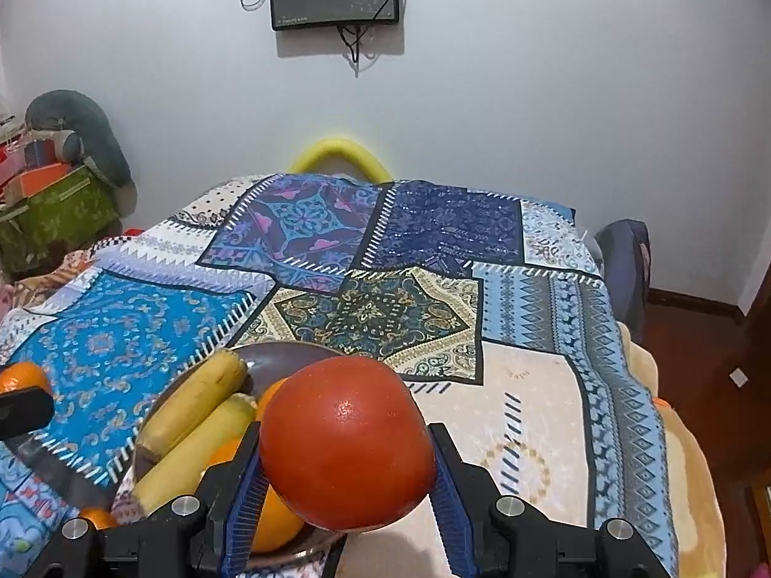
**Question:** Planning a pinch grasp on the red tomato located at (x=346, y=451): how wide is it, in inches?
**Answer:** About 1.7 in.

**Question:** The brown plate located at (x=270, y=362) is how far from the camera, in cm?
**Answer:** About 32.1 cm.

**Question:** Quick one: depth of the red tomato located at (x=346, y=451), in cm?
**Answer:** About 8.7 cm.

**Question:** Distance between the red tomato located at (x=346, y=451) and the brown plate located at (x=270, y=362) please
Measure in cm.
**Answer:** About 24.2 cm.

